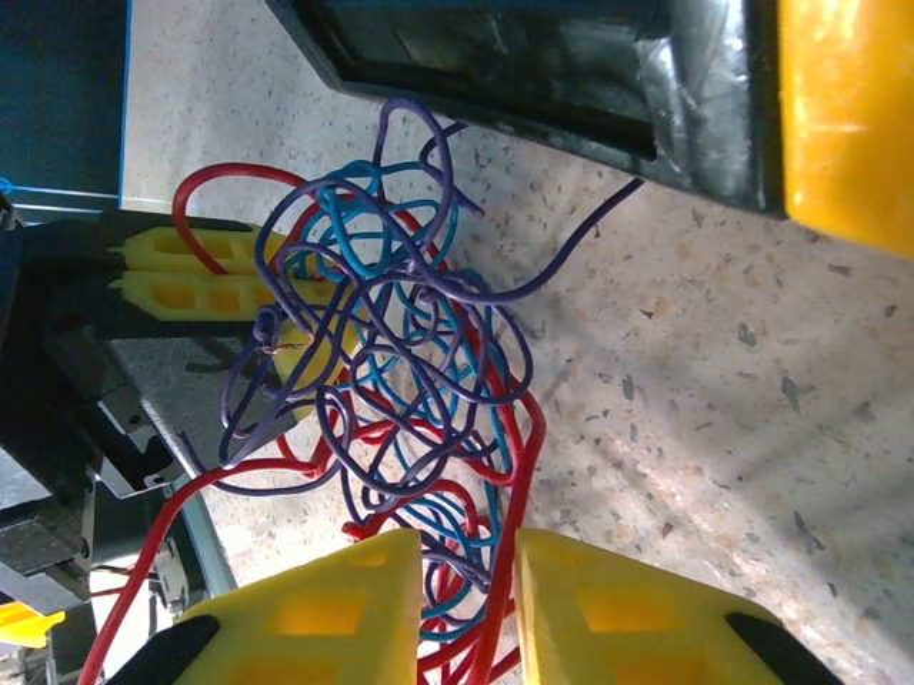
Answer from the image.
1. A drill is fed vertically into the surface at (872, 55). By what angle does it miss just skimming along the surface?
About 42°.
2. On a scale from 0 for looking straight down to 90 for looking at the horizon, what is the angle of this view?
About 50°.
